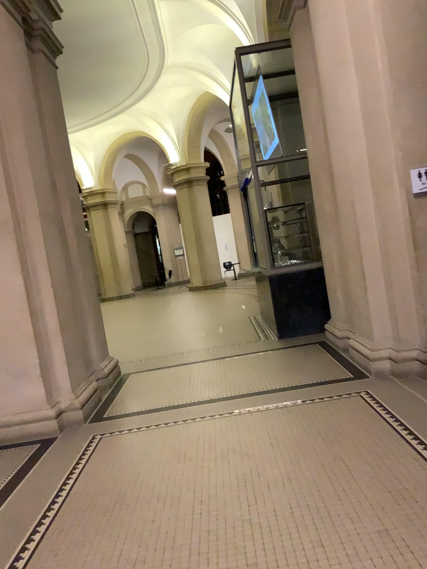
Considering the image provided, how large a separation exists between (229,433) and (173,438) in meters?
0.44

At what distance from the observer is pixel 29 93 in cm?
473

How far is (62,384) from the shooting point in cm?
448

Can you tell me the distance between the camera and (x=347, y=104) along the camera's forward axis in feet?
14.4

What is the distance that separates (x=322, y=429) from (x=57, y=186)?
11.6 feet

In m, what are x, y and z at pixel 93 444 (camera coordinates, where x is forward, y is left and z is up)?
(3.83, 0.96, -1.34)

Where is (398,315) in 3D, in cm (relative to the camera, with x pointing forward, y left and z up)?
(435, -170, -34)

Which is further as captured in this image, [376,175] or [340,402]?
[376,175]

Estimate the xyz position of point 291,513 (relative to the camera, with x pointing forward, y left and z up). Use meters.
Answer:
(2.44, -0.41, -1.21)

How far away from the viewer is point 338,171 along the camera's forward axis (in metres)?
4.65

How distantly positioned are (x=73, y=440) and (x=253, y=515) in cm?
206

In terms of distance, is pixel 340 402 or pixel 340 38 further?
pixel 340 38

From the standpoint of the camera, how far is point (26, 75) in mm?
4734

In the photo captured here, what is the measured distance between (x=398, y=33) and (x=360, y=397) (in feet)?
10.2

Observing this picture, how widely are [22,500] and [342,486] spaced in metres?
2.02

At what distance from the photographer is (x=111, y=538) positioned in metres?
2.48

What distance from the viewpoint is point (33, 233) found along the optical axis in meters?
4.35

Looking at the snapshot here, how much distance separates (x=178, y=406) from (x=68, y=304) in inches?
60.3

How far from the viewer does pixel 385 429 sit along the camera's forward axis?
3.26 metres

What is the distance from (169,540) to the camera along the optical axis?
238 centimetres
